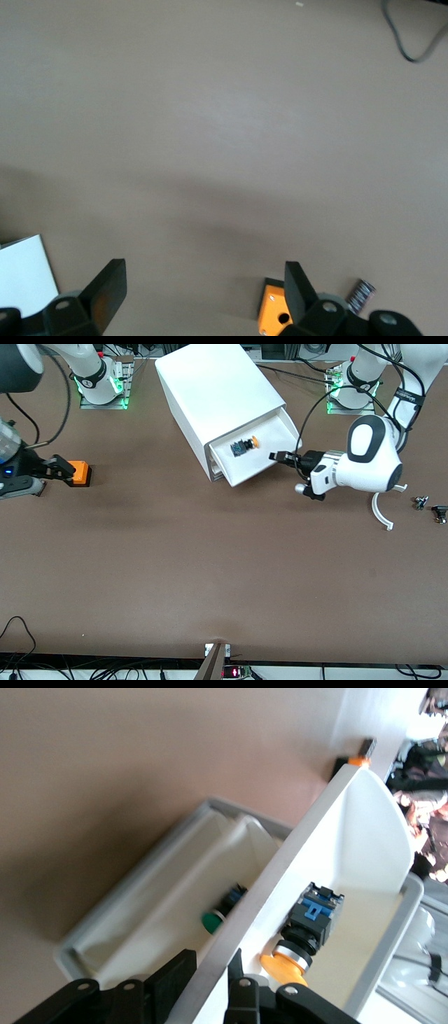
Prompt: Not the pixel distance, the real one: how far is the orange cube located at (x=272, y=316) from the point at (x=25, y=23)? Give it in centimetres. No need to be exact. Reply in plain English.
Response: Estimated: 70 cm.

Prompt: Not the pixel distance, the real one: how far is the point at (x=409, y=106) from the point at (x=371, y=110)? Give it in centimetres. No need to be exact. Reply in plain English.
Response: Estimated: 7 cm.

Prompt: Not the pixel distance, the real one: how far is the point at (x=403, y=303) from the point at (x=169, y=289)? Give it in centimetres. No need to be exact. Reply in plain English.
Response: Estimated: 46 cm.

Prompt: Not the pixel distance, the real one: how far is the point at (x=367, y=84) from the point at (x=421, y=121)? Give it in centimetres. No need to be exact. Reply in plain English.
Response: Estimated: 12 cm.

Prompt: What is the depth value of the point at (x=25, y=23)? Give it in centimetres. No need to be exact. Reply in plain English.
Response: 50 cm or so.

